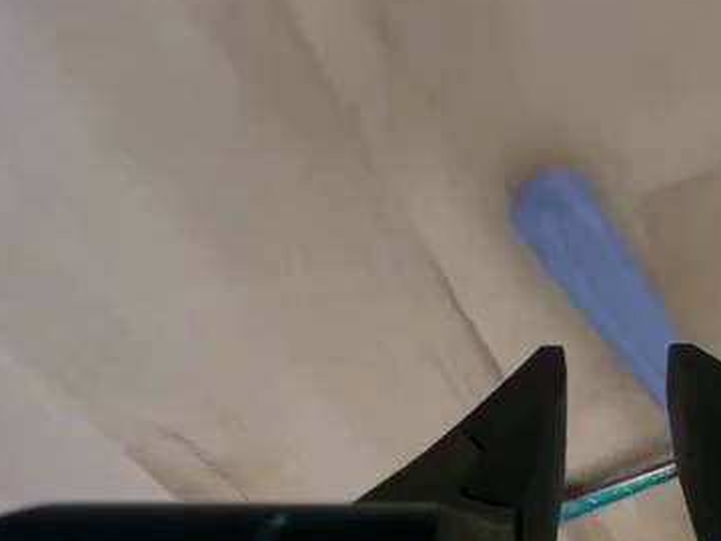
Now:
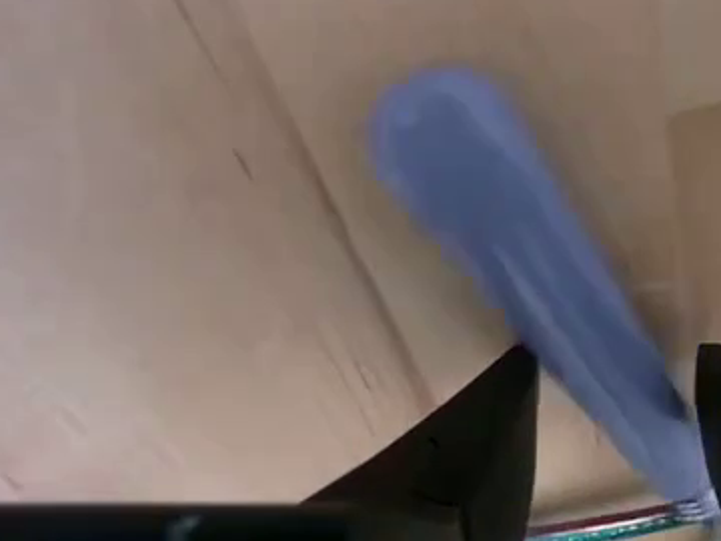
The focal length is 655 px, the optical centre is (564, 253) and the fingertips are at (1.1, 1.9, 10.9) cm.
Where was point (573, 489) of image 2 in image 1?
[619, 451]
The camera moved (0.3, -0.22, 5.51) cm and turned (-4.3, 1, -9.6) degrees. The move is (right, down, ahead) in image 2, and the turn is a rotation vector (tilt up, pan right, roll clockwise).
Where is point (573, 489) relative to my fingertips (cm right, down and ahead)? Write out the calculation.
In image 1: (619, 451)
Lens distortion: small
Without the rotation = (619, 451) rotated by (4.3, -1, 9.6) degrees = (578, 404)
Parallax in y = 404 - 489 = -85 px
Pixels from centre = 404 - 253 = 151 px
Depth = (focal length * move down - pixels from centre * move ahead) / parallax = (655 * (-0.22) - 151 * 5.51) / (-85) = (-144.1 - 832.01) / (-85) = -976.11 / (-85) = 11.5 cm
Right of the camera = (x - centre x) * depth / focal length = (573 - 564) * 11.5 / 655 = 0.2 cm
Down from the camera = (y - centre y) * depth / focal length = (489 - 253) * 11.5 / 655 = 4.1 cm
From the fingertips = (right, down, depth) - fingertips = (0.2, 4.1, 11.5) - (1.1, 1.9, 10.9) = (-0.9, 2.2, 0.6) cm
Would the fingertips close on that exact spot? no
